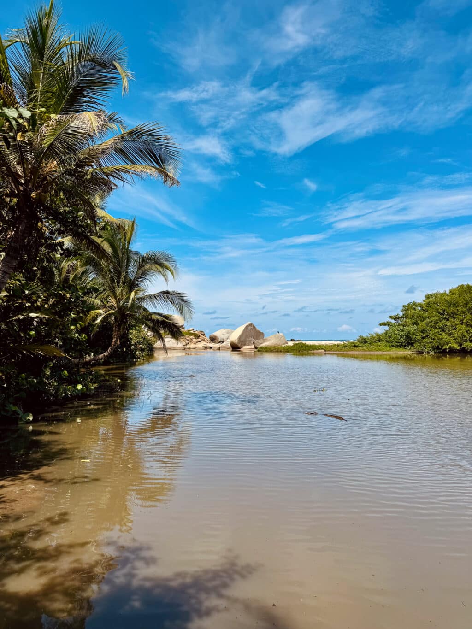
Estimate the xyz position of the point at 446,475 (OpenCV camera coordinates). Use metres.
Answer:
(2.97, 2.26, 5.56)

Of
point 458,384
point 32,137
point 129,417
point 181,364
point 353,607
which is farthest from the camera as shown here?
point 181,364

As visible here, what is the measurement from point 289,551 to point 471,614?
1.40 m

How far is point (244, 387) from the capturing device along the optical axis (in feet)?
48.6

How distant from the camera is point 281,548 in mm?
3588

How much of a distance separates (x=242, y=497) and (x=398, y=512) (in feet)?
5.79

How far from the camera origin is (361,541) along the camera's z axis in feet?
12.2

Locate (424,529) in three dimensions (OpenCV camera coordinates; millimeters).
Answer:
(1898, 2170, 3984)

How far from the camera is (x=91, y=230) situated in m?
9.62

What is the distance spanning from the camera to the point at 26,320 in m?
8.13

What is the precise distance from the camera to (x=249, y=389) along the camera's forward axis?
14359 millimetres

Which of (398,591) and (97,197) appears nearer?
(398,591)

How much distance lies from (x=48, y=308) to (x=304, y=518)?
696 cm

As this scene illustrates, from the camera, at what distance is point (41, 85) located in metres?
7.19

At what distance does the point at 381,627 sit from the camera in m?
2.59

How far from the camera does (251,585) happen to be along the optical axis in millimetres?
3021

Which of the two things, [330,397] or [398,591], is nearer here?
[398,591]

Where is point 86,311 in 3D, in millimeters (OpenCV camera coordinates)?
(-3799, -82, 10039)

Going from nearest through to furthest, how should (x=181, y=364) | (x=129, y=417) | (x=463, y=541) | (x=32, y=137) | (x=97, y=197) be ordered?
(x=463, y=541), (x=32, y=137), (x=129, y=417), (x=97, y=197), (x=181, y=364)

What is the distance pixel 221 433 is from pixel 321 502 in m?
3.49

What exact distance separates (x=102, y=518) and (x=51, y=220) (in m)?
6.83

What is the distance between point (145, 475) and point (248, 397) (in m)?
7.22

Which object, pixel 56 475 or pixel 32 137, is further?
pixel 32 137
